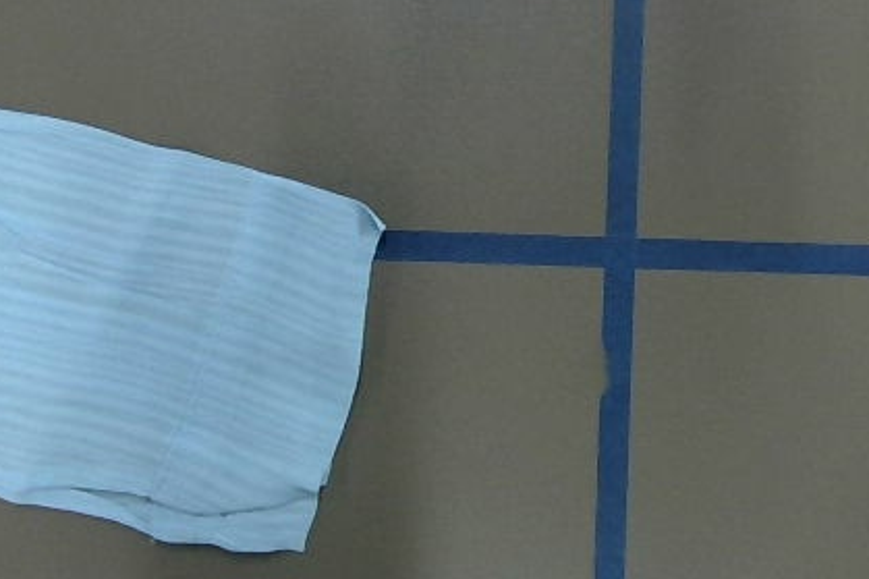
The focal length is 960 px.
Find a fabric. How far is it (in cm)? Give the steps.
Location: (81, 318)
Edge pixels: (18, 500), (112, 136)
Apparent size = √((112 - 18)² + (500 - 136)²) = 376 px
Real size ≈ 12.2 cm
Depth = focal length · real size / apparent size = 960 · 12.2 / 376 = 31.1 cm
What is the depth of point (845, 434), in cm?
31.2
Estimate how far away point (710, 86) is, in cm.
31.4
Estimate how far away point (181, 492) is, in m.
0.310
